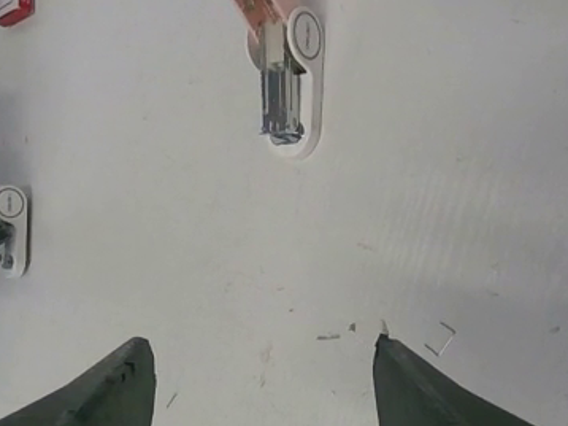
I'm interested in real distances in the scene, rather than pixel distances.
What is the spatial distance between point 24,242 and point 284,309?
239mm

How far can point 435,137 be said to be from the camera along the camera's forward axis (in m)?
0.26

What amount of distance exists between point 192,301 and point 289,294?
6.8 cm

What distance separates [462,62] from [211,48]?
0.14m

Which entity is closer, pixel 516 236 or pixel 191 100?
pixel 516 236

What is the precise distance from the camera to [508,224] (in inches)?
9.33

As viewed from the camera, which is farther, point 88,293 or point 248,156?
point 88,293

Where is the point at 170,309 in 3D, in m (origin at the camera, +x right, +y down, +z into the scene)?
(-0.065, 0.055, 0.349)

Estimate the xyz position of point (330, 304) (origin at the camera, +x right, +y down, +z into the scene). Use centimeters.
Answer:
(2.1, 4.2, 28.3)

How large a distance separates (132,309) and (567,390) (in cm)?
24.7

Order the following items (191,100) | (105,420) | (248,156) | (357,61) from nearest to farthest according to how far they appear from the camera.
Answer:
(105,420)
(357,61)
(248,156)
(191,100)

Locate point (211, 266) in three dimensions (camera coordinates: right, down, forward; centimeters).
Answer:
(-3.9, 2.9, 33.1)

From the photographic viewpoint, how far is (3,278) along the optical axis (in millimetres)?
467

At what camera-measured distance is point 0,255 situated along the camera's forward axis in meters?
0.45

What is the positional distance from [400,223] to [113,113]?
8.40 inches

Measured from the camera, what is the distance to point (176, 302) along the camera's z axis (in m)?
0.35

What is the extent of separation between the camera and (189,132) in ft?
1.15

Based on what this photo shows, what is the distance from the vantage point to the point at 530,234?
0.23m

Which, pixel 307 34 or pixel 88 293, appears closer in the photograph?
pixel 307 34

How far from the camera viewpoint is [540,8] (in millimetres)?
238

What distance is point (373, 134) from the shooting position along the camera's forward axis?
276 millimetres

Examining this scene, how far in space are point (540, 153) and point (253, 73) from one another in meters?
0.15

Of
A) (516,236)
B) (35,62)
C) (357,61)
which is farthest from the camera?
(35,62)
